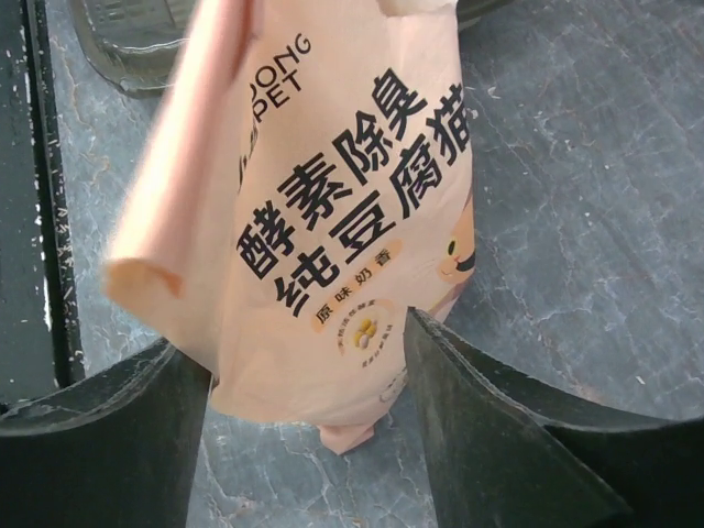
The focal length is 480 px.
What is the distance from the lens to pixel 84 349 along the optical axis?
0.365 meters

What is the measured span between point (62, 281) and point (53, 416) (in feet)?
1.200

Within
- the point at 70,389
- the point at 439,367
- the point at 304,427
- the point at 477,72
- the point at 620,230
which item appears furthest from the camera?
the point at 477,72

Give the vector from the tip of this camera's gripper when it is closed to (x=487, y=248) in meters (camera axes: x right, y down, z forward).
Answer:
(0.117, -0.030, 0.225)

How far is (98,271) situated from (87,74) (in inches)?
7.26

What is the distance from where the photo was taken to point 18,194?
38.9 centimetres

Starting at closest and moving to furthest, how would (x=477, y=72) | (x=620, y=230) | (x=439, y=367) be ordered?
(x=439, y=367) → (x=620, y=230) → (x=477, y=72)

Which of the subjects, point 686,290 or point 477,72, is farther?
point 477,72

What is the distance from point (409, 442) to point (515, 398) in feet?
0.938

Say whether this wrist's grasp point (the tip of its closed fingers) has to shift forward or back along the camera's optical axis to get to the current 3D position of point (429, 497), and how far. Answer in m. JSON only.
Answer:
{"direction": "forward", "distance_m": 0.192}

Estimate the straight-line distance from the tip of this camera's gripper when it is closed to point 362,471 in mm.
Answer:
237

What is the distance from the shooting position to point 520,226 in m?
0.376

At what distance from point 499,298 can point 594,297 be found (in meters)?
0.069

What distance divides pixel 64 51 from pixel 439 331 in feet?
1.522

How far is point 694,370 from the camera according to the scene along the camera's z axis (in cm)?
35.4

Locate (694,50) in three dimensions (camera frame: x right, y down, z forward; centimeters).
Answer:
(27.4, -17.2, 40.1)

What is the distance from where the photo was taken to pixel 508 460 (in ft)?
0.243

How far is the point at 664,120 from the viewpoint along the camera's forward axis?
390 millimetres

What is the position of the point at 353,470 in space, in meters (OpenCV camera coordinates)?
(0.001, 0.150, 0.344)

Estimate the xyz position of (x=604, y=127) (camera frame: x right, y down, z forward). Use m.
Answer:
(0.199, -0.109, 0.390)

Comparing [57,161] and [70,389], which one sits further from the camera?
[57,161]

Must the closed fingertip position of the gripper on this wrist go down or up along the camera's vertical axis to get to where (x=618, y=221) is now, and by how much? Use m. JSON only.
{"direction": "up", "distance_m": 0.050}

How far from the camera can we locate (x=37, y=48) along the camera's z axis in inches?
16.48

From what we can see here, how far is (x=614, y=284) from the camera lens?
366 mm

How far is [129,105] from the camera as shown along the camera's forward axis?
404 mm

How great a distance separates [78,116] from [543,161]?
0.398 metres

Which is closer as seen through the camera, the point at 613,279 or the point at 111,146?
the point at 613,279
